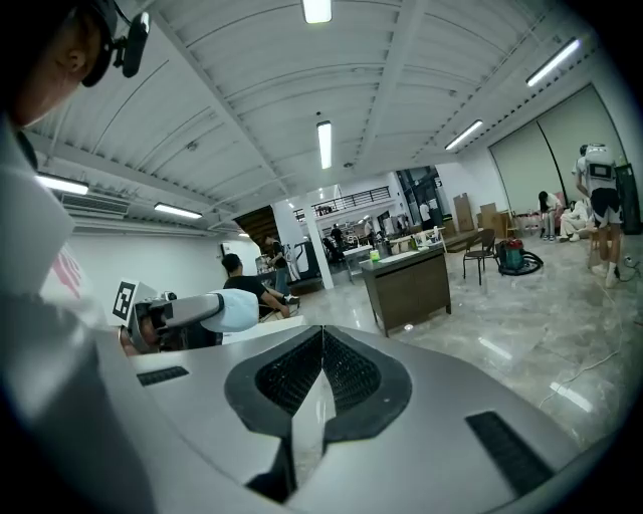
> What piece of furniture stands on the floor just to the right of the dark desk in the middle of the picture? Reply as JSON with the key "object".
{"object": "chair"}
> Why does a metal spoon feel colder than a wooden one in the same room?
Metal conducts heat away from your hand faster than wood does.
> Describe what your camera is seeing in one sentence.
A wide-angle view past a gripper shows a bright, white-walled room with a glossy floor, where several people sit or stand among tables, boxes and equipment.
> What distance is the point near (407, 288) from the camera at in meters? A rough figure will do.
Maybe 1.3 meters.
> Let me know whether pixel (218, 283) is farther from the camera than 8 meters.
No.
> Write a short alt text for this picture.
Fisheye view over a gripper of people in a large white workspace with a shiny floor.
